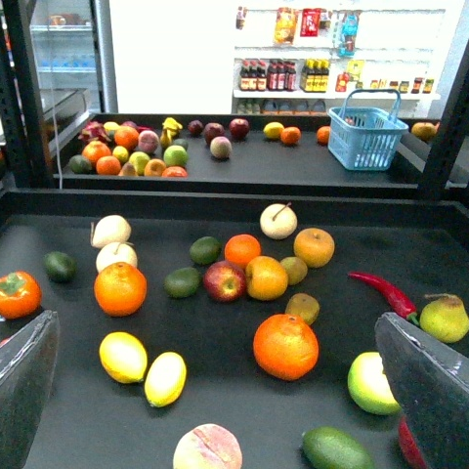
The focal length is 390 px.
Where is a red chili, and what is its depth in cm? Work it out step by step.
Pixel: (394, 295)
Edges: (360, 272), (417, 316)
Size in pixels = sqrt((417 - 360)**2 + (316 - 272)**2) = 72 px
True size ~ 14.3 cm
Depth = focal length * true size / size in pixels = 390 * 14.3 / 72 = 77.5 cm
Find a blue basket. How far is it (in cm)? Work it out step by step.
Pixel: (365, 134)
Edges: (331, 129), (406, 129)
Size in pixels = 406 - 331 = 75 px
True size ~ 28.7 cm
Depth = focal length * true size / size in pixels = 390 * 28.7 / 75 = 149.2 cm
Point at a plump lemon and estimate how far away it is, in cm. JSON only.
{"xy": [273, 131], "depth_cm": 182.5}
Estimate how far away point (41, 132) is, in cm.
109.5
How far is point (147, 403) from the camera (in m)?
0.588
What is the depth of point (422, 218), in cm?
105.0
